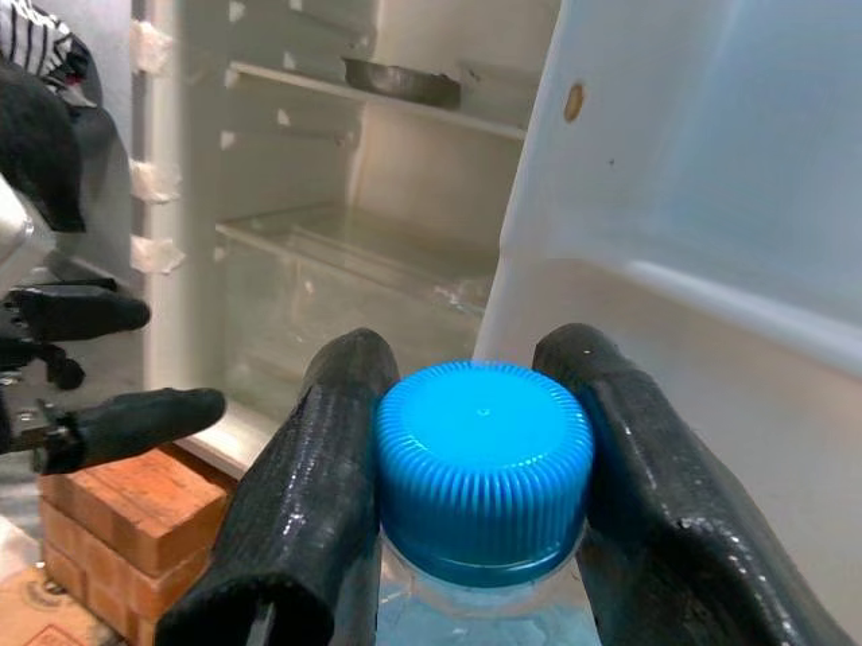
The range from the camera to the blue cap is 7 centimetres.
